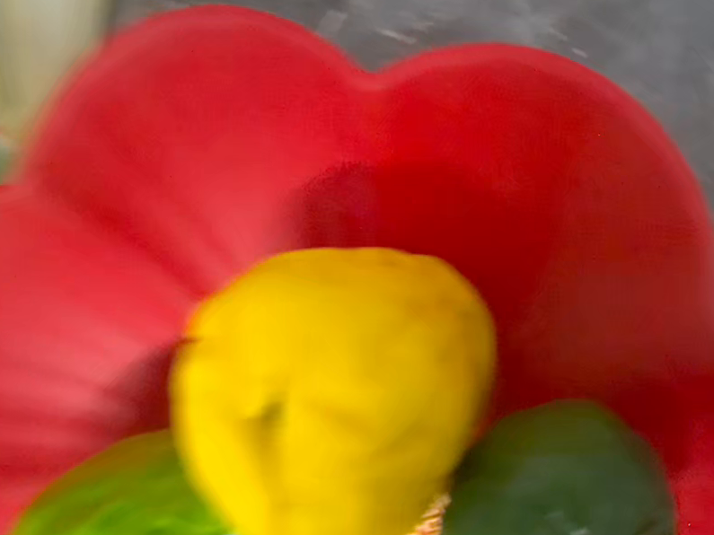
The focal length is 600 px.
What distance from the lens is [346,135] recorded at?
156 mm

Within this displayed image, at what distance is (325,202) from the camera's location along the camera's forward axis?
17.1cm

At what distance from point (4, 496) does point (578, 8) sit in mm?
208

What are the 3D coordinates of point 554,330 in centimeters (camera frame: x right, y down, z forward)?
(5.2, 1.6, 15.2)

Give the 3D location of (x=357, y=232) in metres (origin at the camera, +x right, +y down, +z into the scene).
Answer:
(0.002, -0.008, 0.170)

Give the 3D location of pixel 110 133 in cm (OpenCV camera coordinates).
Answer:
(-5.7, -2.9, 16.9)

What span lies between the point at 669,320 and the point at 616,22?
0.287 ft

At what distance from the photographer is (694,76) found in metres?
0.159

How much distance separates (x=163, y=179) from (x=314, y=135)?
4.3 cm

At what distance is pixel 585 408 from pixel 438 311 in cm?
4.0

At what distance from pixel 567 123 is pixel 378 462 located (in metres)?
0.078

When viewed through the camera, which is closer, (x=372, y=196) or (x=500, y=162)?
(x=500, y=162)

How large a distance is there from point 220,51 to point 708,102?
12.5cm

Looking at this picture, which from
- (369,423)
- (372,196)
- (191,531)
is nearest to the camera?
(369,423)

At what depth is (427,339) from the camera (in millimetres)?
116

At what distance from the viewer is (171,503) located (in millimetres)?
142

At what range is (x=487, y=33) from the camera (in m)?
0.181

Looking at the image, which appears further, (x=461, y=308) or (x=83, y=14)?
(x=83, y=14)

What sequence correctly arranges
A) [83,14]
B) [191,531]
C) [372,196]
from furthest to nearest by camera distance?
[83,14] > [372,196] > [191,531]

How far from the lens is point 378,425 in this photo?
11.6 centimetres

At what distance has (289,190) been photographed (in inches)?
6.89

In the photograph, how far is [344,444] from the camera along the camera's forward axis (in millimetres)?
118
